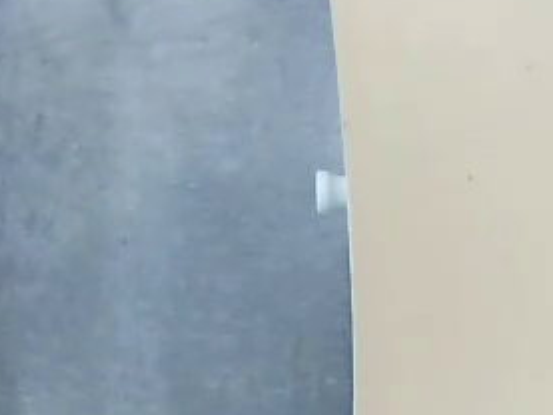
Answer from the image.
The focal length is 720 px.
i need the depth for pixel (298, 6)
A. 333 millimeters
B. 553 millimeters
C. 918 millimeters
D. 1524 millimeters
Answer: D
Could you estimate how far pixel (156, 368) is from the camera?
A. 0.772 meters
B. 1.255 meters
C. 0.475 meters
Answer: B
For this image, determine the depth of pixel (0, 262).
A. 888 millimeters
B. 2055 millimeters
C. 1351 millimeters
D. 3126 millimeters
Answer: C
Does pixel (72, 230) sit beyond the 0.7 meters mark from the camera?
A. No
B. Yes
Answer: B
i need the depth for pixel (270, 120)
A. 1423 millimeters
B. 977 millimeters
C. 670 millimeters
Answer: A
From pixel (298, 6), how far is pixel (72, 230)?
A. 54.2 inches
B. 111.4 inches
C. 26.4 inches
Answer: C
